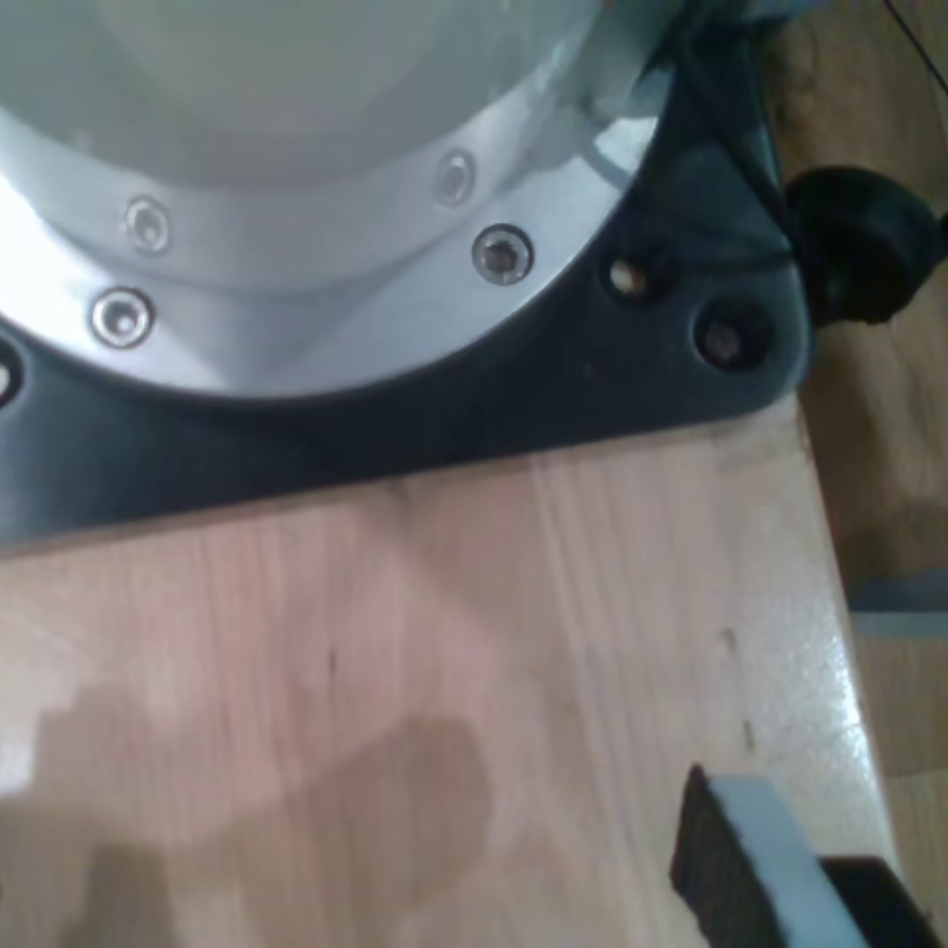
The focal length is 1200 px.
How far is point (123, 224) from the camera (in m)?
0.12
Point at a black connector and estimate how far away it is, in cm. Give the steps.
Pixel: (866, 237)
Endpoints: (888, 178), (888, 320)
Span in the image = 320 − 178 = 142 px
Physical span ≈ 2.2 cm
Distance from the camera = focal length × physical span / span in the image = 1200 × 2.2 / 142 = 18.6 cm
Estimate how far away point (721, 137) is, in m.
0.17
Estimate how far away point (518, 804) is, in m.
0.18
